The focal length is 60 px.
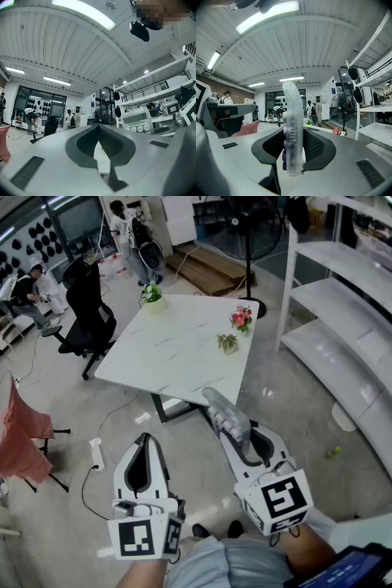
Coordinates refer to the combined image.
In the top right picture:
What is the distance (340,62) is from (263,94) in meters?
5.369

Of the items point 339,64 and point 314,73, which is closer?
point 339,64

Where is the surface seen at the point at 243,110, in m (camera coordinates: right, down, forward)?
(-0.129, 0.033, 0.120)

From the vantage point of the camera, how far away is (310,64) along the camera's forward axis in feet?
7.144

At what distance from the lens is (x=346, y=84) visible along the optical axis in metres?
3.995

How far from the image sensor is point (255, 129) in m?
1.126

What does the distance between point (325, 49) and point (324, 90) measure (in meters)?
3.015

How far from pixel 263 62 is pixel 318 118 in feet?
13.414

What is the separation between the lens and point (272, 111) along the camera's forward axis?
4407 millimetres

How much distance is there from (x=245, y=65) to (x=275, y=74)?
1418 mm

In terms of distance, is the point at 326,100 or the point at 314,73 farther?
the point at 326,100

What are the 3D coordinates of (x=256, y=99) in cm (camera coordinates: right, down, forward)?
(-334.4, 11.3, 459.1)

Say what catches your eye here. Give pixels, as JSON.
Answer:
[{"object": "translucent calculator", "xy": [293, 115]}]

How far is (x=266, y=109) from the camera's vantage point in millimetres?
4498

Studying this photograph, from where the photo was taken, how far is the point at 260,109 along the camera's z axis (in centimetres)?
437.7

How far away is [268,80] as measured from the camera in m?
3.432

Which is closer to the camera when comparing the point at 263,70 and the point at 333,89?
the point at 263,70

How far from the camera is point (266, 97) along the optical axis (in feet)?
15.439
